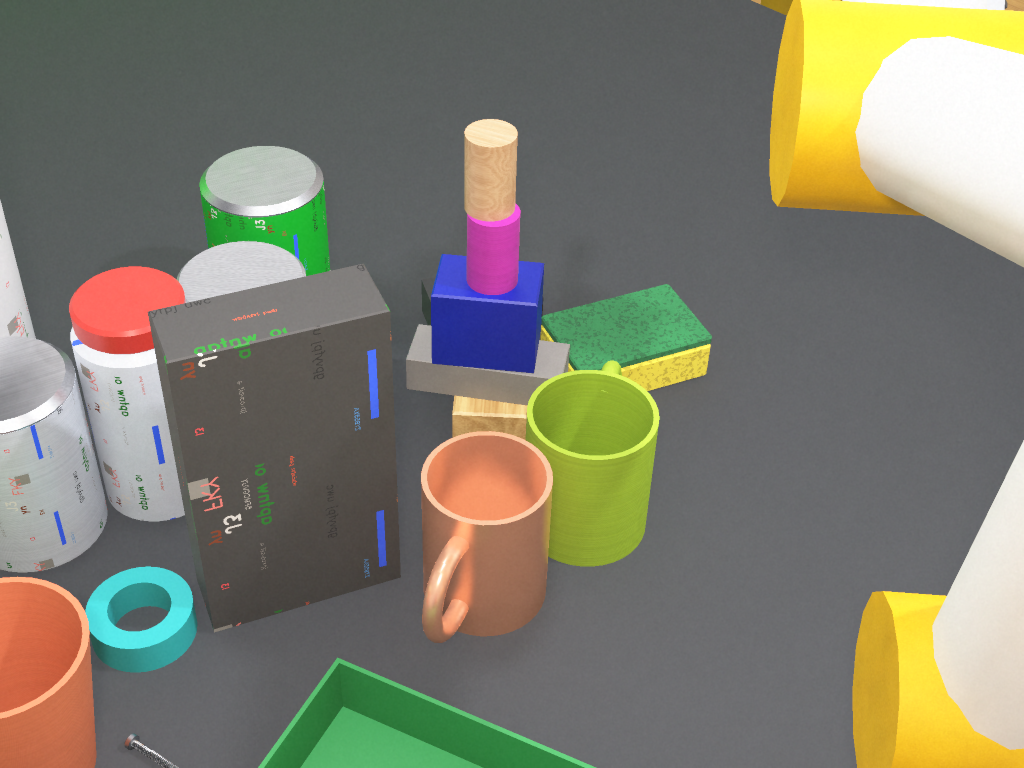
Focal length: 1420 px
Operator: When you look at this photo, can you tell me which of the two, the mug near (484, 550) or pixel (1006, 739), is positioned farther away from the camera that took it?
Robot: mug near (484, 550)
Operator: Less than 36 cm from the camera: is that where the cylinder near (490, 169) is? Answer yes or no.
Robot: no
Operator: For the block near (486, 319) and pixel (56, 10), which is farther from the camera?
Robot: pixel (56, 10)
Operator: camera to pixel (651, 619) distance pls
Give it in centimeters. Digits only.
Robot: 74.9
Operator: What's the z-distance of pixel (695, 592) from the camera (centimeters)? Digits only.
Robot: 76.3
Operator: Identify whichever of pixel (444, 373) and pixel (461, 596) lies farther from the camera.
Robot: pixel (444, 373)
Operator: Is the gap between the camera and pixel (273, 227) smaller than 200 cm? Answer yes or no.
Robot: yes
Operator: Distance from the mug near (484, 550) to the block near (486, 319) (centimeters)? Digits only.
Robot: 15.6
